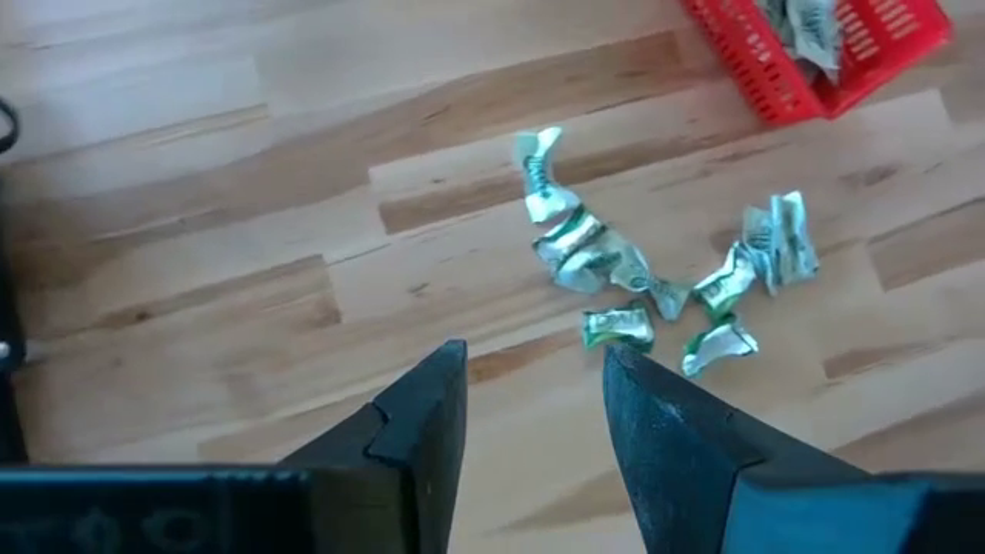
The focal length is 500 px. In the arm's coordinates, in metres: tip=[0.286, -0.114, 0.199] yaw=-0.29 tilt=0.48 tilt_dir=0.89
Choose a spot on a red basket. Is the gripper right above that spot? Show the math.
Red basket: at (898, 30)
Spot straight below the gripper: (449, 344)
Offset right in the image: about 0.294 m
Offset up in the image: about 0.208 m
Image right, in the arm's axes = (cos(yaw), sin(yaw)) = (cos(-0.29), sin(-0.29)) = (0.958, -0.286)
Image up, in the arm's axes = (-sin(yaw), cos(yaw)) = (0.286, 0.958)
Move = offset right * image right + offset up * image up = 0.294 * (0.958, -0.286) + 0.208 * (0.286, 0.958) = (0.341, 0.115) m
New position = tip + move = (0.286, -0.114) + (0.341, 0.115) = (0.627, 0.001) m
Distance to move = sqrt(0.341^2 + 0.115^2) = 0.360 m
Lined up (within 0.02 m)? 0.360 >= 0.02, so no
